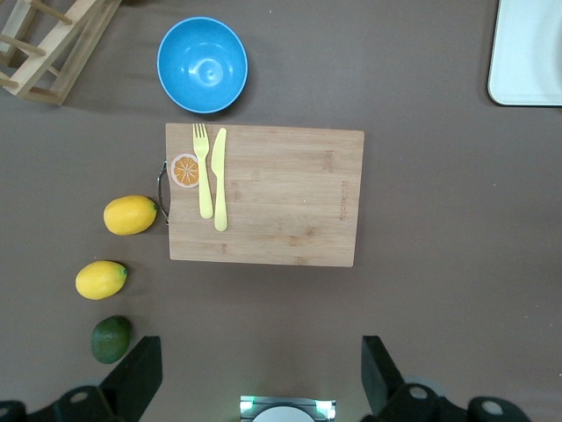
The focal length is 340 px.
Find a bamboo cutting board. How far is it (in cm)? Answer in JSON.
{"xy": [293, 178], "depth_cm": 57.9}
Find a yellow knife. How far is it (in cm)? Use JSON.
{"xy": [217, 160], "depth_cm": 56.9}
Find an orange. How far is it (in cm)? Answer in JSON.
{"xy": [184, 167], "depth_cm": 57.3}
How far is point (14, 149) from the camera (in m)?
0.580
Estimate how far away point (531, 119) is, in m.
0.567
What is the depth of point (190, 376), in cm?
67.6
